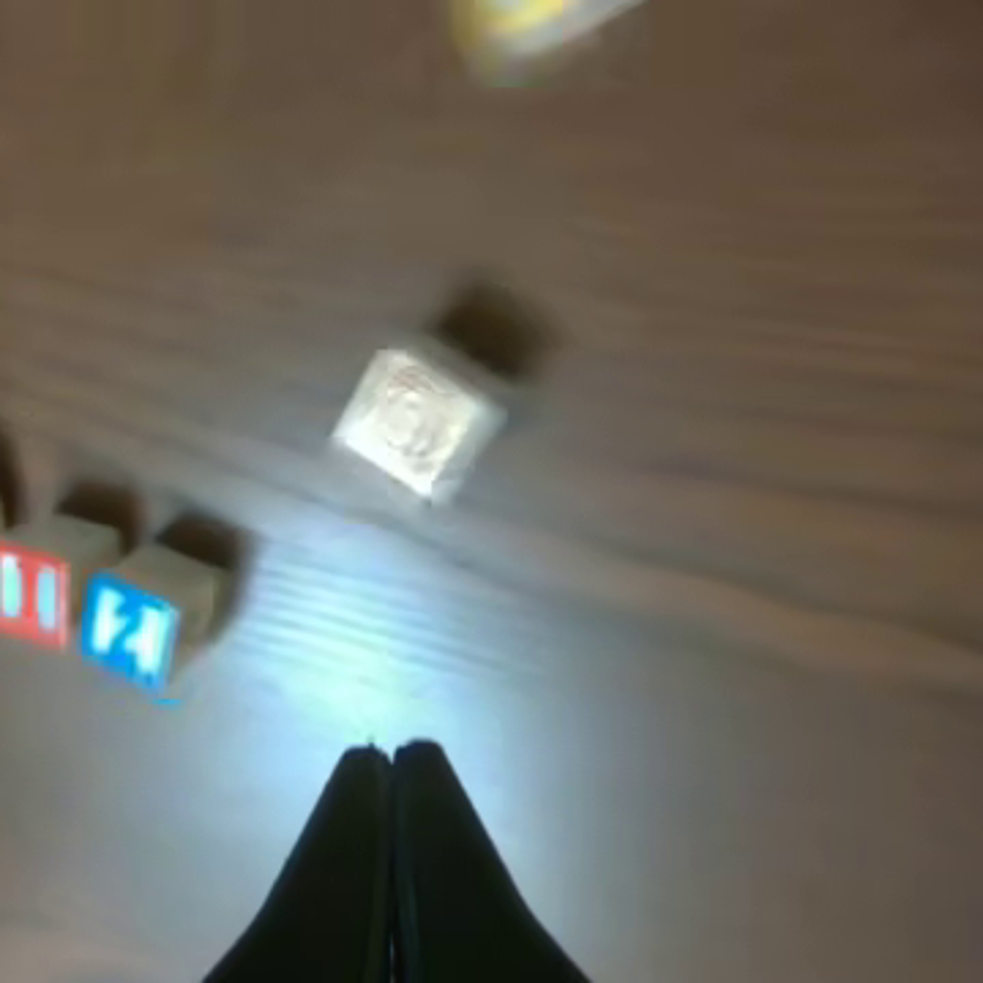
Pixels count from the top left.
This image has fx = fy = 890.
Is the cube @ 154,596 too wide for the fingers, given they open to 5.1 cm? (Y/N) N
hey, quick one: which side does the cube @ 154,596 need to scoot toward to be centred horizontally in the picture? right
